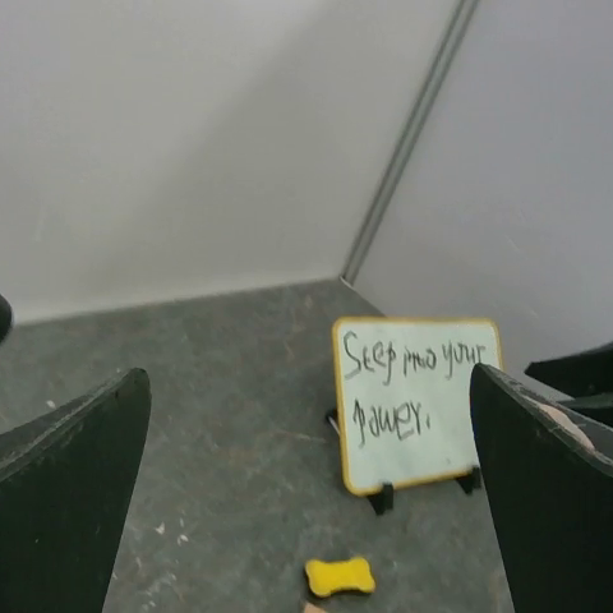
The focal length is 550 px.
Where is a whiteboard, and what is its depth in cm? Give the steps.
Pixel: (405, 358)
Edge pixels: (414, 320), (426, 482)
Apparent size = √((426 - 414)² + (482 - 320)²) = 162 px
Actual size ≈ 20.9 cm
Distance = focal length · actual size / apparent size = 550 · 20.9 / 162 = 71.0 cm
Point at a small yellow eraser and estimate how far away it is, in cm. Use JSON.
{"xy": [344, 575], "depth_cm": 55.8}
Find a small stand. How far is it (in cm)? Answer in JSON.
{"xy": [382, 501], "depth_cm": 65.8}
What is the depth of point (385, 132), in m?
1.000
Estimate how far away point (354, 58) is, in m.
0.854
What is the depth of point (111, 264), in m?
0.796
